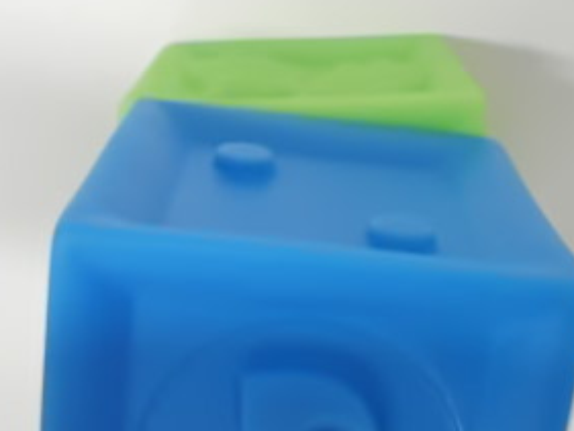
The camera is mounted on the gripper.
How far does the spot at pixel [158, 393] lie from the point of view of this shot, in millimetres? Leave out the unit.
107
What's the 3D distance the spot at pixel [413, 291] to the spot at pixel [70, 78], in millimetres? Leave out the unit.
119
Depth reading at the spot at pixel [70, 78], in millimetres? Leave out the unit.
202
